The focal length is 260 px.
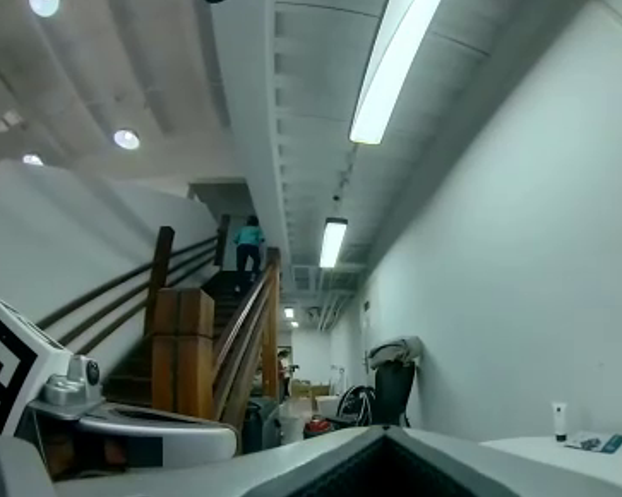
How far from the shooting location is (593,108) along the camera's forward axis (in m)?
0.493

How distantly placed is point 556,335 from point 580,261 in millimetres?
268

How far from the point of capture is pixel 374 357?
152.3 cm

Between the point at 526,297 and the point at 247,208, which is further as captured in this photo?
the point at 247,208

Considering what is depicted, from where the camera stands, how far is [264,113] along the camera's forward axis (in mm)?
1508

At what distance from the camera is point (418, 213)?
74.92 inches

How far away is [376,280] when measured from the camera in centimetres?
304.2

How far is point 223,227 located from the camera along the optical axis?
5.035 m

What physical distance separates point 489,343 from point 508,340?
0.437 feet

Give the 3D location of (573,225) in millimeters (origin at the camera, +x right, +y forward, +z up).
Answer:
(819, 574, 123)

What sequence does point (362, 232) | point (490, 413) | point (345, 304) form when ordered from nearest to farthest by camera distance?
point (490, 413), point (362, 232), point (345, 304)

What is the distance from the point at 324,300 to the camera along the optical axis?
14.894 feet

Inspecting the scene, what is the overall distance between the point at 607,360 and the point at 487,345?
0.589m

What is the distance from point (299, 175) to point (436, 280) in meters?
1.416

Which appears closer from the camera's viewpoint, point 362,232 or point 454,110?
point 454,110

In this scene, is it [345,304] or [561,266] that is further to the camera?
[345,304]

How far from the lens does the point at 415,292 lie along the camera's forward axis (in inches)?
72.90

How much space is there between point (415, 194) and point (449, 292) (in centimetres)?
96.0

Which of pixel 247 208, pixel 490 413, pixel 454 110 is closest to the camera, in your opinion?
pixel 490 413

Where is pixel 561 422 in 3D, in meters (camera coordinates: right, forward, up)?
(0.662, 0.383, -0.458)

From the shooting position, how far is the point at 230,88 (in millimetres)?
1345

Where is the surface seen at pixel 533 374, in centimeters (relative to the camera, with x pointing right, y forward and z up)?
(79.6, 63.6, -43.9)

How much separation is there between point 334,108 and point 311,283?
9.845 ft
